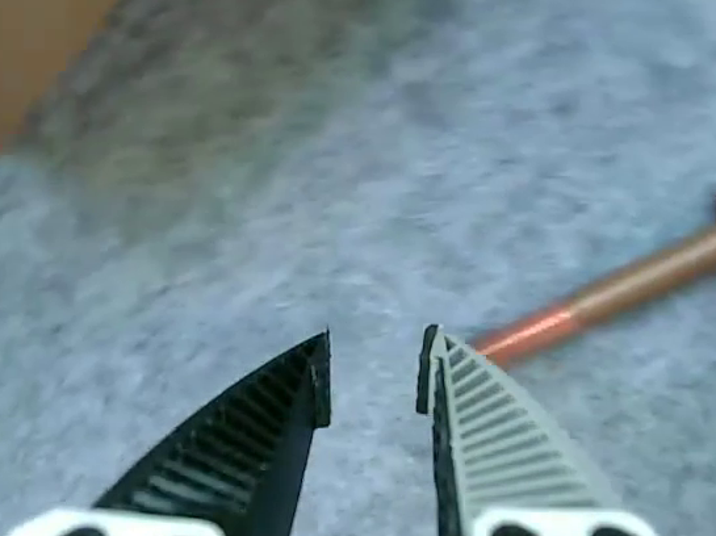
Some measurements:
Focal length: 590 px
Q1. Is the separation between the bolt at (x=623, y=287) and the camera under 10 centimetres? Yes or no?
A1. No.

Q2. Is the spot at pixel (x=509, y=103) located more distant from the camera compared to the spot at pixel (x=347, y=422)? Yes or no?
A2. No.

Q3. Distance between the bolt at (x=623, y=287) and the spot at pixel (x=334, y=245) please
Use centimetres. No need to be exact. Say it as you would aloud.
A3. Seven centimetres.

